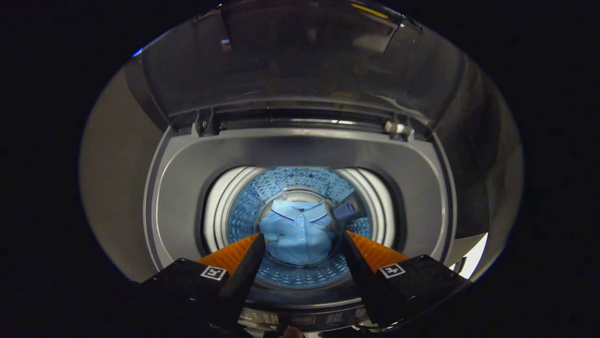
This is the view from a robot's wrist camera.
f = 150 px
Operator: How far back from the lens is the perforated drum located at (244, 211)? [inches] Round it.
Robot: 8in
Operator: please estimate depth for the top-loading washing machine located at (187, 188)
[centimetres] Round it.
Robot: 16cm
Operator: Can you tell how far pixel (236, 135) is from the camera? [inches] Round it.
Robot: 6in
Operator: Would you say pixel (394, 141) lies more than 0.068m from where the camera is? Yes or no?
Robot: yes
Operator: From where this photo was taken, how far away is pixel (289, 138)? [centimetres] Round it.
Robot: 15cm
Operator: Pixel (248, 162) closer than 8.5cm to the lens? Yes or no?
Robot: no
